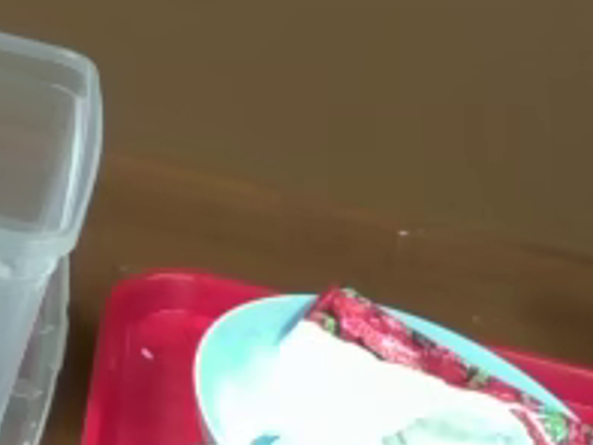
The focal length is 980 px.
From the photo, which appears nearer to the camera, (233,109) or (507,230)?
(233,109)

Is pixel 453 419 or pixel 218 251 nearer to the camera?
pixel 453 419

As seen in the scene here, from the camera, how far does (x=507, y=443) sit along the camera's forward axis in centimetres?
40.9

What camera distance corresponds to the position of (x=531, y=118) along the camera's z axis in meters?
0.65

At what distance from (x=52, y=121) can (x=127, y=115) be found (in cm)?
17.4

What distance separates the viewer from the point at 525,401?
0.45 meters

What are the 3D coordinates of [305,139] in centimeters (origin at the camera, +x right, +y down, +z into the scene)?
(0.3, -5.2, 63.4)

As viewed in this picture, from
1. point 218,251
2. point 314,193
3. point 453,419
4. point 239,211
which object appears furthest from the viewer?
point 314,193

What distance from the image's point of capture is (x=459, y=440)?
40.4 cm

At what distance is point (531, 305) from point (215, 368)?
266 mm

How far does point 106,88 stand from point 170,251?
0.13 metres

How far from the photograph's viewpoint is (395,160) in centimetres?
65.1

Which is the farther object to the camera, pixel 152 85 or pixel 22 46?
pixel 152 85

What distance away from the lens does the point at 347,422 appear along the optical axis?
16.23 inches

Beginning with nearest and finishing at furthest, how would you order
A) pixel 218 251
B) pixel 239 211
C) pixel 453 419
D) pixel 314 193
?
pixel 453 419 → pixel 218 251 → pixel 239 211 → pixel 314 193

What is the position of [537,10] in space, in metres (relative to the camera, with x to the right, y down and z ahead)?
(0.140, -0.126, 0.619)

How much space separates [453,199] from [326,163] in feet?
0.30

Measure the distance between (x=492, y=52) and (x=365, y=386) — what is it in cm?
28.0

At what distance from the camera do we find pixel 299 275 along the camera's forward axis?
547mm

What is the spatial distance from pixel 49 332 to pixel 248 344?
0.09 metres

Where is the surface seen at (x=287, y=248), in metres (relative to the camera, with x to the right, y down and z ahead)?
(-0.007, 0.015, 0.569)

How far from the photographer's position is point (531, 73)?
2.089 ft

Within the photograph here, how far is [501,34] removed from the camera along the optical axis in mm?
622
